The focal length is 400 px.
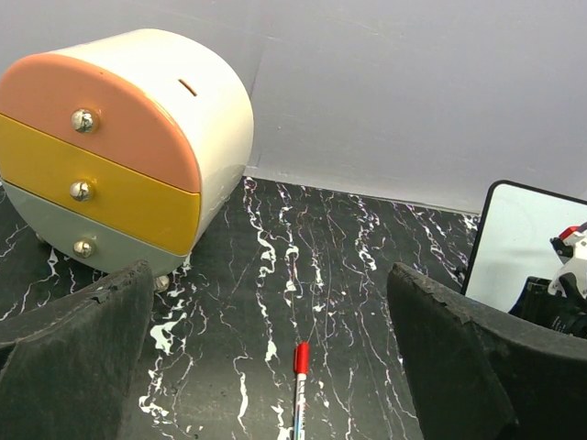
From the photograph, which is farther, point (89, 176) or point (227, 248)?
point (227, 248)

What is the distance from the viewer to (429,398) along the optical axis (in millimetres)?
111

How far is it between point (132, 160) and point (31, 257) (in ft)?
0.717

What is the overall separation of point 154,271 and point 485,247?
439mm

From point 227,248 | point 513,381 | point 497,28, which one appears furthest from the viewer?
point 497,28

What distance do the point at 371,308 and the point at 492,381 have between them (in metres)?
0.498

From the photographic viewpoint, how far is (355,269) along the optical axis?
24.27 inches

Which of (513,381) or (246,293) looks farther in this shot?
(246,293)

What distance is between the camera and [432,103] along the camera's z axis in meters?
0.721

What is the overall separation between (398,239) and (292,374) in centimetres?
35.9

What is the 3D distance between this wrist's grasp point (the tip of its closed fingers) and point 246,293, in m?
0.378

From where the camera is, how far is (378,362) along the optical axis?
0.497 meters

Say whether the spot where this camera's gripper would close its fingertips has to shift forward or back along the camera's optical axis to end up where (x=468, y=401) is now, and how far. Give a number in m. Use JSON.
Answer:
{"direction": "back", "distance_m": 0.060}

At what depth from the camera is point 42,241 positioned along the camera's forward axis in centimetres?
46.6

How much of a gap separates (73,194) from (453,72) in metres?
0.622

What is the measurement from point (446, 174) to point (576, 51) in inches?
11.48

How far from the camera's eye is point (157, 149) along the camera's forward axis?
343 millimetres

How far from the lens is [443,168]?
0.818 metres

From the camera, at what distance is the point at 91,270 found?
18.35 inches

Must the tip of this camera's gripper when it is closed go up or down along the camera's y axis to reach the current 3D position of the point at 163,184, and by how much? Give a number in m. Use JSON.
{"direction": "up", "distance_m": 0.052}

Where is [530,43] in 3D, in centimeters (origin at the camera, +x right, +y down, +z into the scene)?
(39.5, -29.5, 67.6)

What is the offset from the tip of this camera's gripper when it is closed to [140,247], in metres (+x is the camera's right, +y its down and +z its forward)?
(-0.151, 0.010, 0.260)

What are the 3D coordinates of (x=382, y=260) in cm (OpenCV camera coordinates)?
(14.4, 6.7, 65.6)

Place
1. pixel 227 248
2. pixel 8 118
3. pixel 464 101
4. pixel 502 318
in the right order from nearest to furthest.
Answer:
pixel 502 318, pixel 8 118, pixel 227 248, pixel 464 101

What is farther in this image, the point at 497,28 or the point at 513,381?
the point at 497,28

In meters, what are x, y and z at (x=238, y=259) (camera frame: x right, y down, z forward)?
(-0.078, 0.056, 0.558)

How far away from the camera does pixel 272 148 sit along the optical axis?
0.732 m
